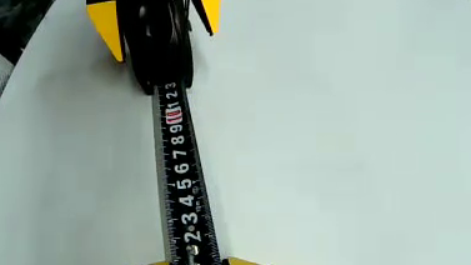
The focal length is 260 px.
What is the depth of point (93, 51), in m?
0.238
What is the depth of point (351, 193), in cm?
13.8
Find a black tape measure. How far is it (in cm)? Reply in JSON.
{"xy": [194, 255], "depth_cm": 11.4}
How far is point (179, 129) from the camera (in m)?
0.164
